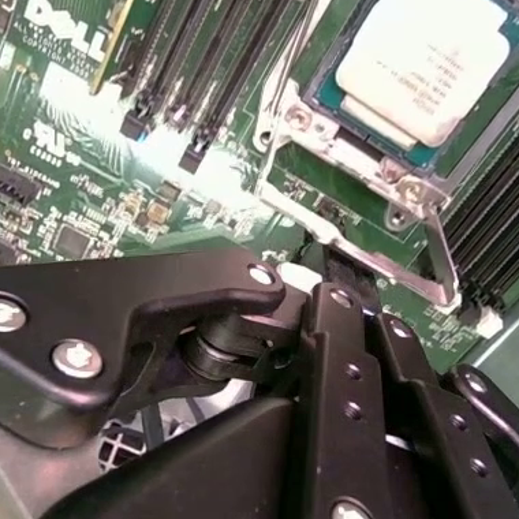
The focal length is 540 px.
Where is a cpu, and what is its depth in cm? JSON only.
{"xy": [437, 53], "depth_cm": 16.7}
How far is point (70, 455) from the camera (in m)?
0.072
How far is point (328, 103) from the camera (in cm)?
17.7
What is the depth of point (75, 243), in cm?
21.1
